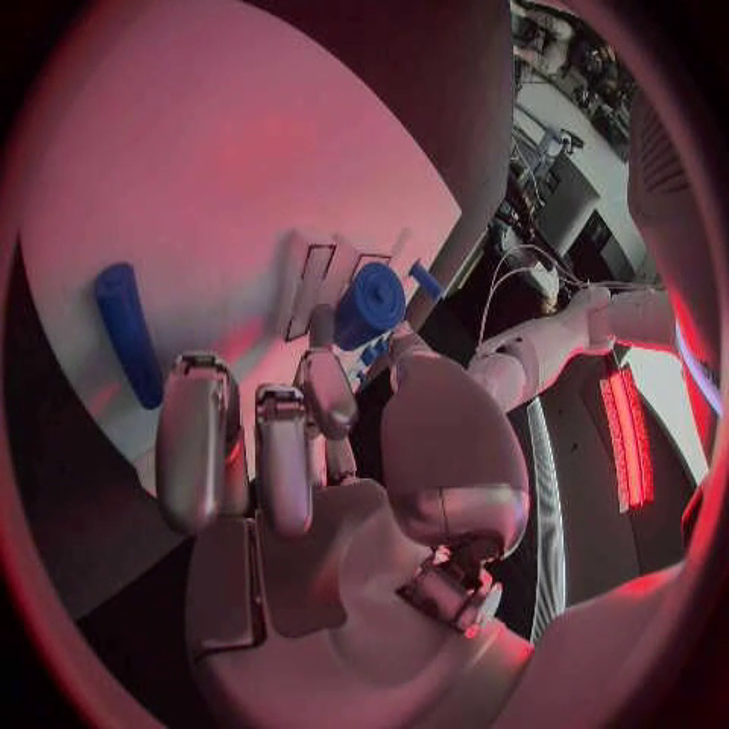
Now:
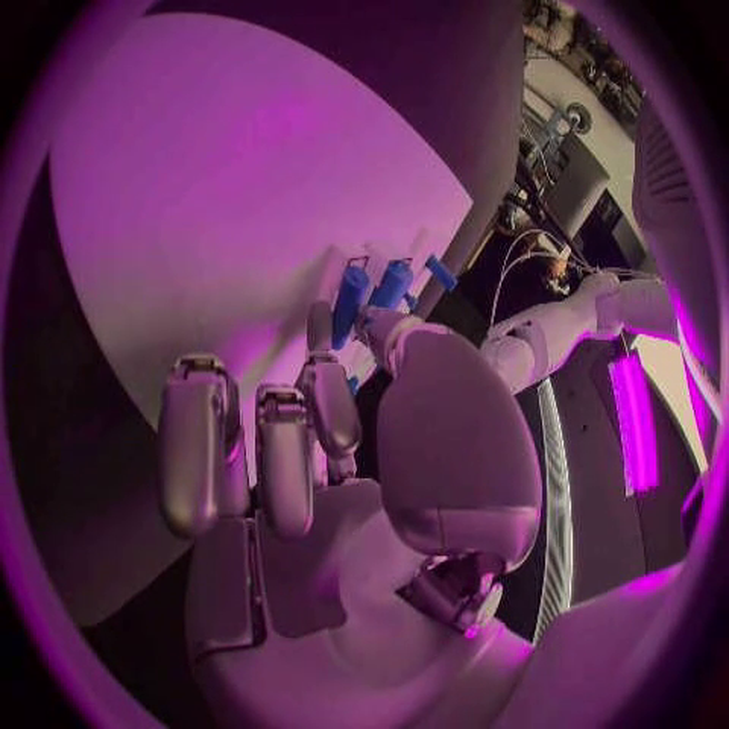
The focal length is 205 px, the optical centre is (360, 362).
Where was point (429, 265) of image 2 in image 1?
[414, 272]
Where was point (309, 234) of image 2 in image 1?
[271, 215]
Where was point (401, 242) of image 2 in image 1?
[383, 241]
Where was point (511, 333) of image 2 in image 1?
[500, 350]
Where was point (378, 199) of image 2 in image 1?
[354, 187]
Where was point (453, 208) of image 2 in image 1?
[441, 216]
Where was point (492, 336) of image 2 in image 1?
[482, 352]
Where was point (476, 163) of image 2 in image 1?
[464, 168]
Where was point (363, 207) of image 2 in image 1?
[336, 193]
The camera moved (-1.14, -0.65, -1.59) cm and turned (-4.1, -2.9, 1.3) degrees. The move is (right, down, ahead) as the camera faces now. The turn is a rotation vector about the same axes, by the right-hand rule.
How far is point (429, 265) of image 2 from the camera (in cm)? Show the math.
Match in image 1: (414, 272)
Lens distortion: too large to triangulate
Depth by eye ≈ 23.7 cm
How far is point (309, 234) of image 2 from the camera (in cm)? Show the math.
Match in image 1: (271, 215)
Lens distortion: too large to triangulate
Depth by eye ≈ 9.0 cm
